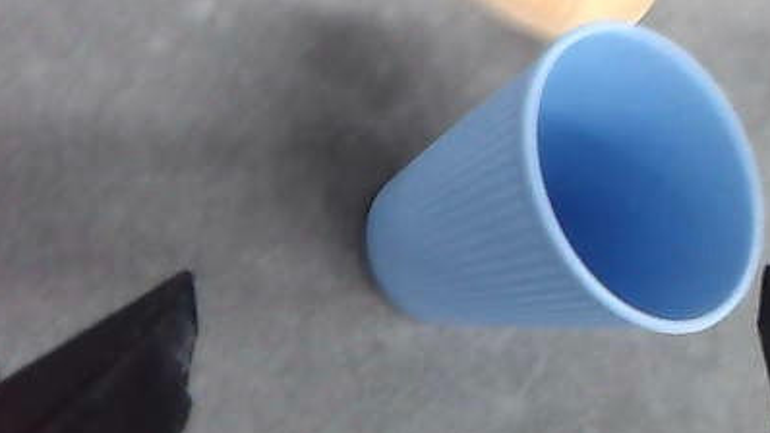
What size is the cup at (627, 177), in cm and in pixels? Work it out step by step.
Real size ≈ 10.8 cm
Opposite edges: (404, 168), (757, 183)
Apparent size = sqrt((757 - 404)^2 + (183 - 168)^2) = 353 px
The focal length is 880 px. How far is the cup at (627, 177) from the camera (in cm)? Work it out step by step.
Distance = focal length * real size / apparent size = 880 * 10.8 / 353 = 26.9 cm
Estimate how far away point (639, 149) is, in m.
0.281
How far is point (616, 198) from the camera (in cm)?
29.0
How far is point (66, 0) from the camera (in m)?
0.269
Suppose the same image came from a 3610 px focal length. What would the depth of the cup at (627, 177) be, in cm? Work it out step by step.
Distance = focal length * real size / apparent size = 3610 * 10.8 / 353 = 110.4 cm
